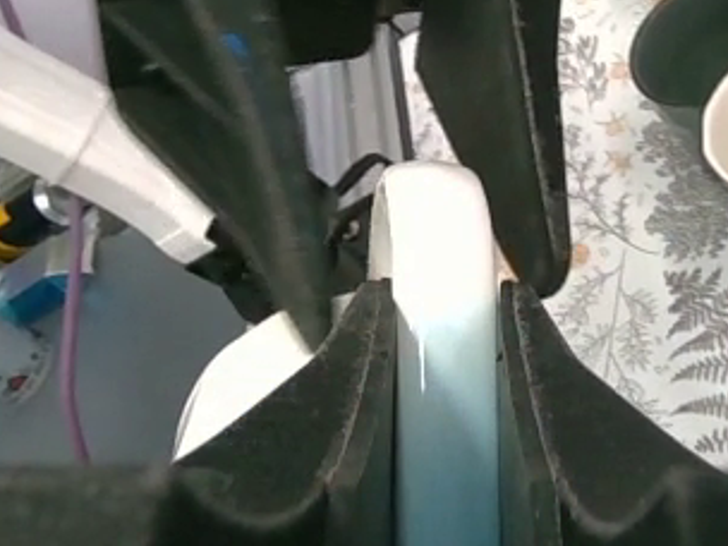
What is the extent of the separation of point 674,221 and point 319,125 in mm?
363

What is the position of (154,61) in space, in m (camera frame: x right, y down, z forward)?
(-0.041, -0.042, 0.186)

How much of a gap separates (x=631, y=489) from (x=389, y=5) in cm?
15.2

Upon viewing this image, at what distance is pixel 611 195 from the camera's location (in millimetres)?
563

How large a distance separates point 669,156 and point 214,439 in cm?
50.7

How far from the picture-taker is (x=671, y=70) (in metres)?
0.49

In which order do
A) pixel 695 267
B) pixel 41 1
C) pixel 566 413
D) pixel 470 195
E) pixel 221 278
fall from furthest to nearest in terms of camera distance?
pixel 41 1 → pixel 221 278 → pixel 695 267 → pixel 470 195 → pixel 566 413

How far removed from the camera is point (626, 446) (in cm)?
8.1

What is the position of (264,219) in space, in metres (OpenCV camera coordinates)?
(-0.017, -0.010, 0.166)

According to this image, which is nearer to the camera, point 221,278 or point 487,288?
point 487,288

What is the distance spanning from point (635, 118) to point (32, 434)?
56.3 centimetres

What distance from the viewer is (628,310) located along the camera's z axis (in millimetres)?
518

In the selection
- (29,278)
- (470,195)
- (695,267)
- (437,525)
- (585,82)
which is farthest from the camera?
(29,278)

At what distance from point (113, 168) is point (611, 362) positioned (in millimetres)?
287

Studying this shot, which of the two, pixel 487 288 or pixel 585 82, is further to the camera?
pixel 585 82

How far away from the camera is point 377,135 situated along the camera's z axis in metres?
0.74

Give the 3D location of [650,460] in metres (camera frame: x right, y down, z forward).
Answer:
(0.024, 0.015, 0.077)

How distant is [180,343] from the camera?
76.9 centimetres

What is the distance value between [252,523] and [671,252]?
50.5 centimetres

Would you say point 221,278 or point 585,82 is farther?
point 585,82

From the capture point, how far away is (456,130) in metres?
0.19

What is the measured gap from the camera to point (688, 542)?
0.110 feet

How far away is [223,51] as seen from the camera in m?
0.15
